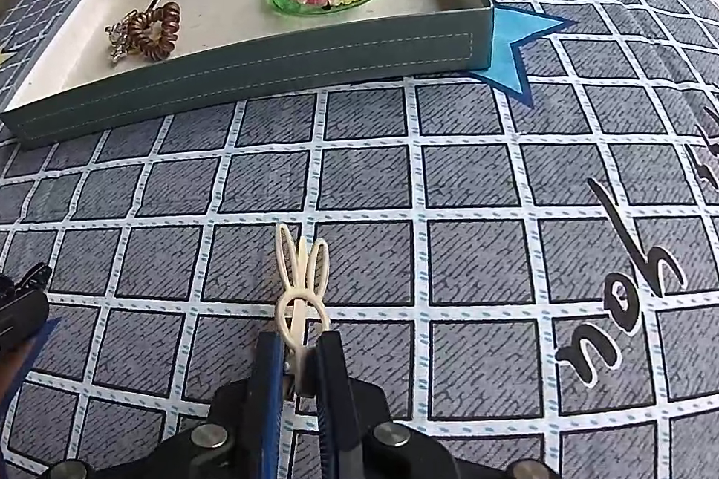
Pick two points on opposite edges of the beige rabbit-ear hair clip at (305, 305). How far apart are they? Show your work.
Actual size: about 1.6 cm
Edge pixels: (275, 305), (324, 305)
Size in the image = 324 - 275 = 49 px
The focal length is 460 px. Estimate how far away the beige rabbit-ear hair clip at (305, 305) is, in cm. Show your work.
Distance = focal length * actual size / size in the image = 460 * 1.6 / 49 = 15.0 cm
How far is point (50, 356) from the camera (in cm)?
17.8
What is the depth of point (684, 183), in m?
0.14
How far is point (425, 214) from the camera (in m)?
0.17
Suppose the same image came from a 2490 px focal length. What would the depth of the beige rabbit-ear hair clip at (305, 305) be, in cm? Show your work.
Distance = focal length * actual size / size in the image = 2490 * 1.6 / 49 = 81.3 cm
